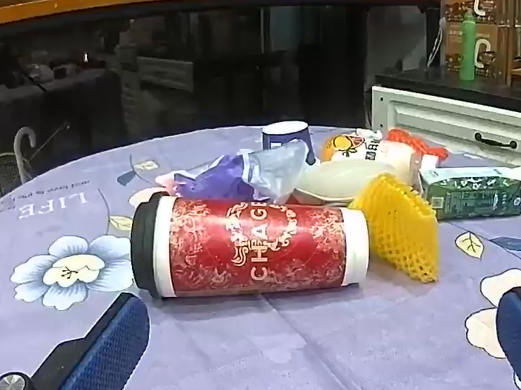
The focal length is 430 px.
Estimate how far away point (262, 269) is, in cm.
31.2
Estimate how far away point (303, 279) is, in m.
0.32
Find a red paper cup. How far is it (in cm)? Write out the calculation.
Position in the image: (189, 246)
Edge pixels: (131, 243), (368, 259)
Apparent size = √((368 - 131)² + (259 - 243)²) = 238 px
Real size ≈ 18.0 cm
Distance = focal length · real size / apparent size = 430 · 18.0 / 238 = 32.5 cm
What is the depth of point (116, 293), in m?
0.34
